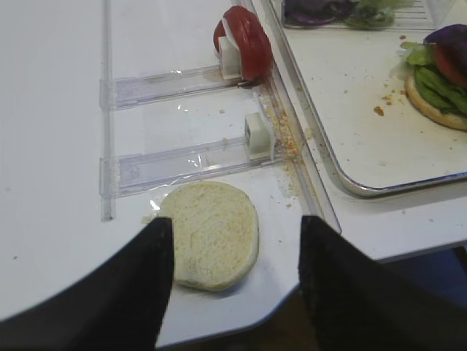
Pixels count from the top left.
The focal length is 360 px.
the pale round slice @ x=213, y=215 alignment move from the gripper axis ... Left 1.6 centimetres / down 7.5 centimetres
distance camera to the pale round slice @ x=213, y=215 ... 28.3 centimetres
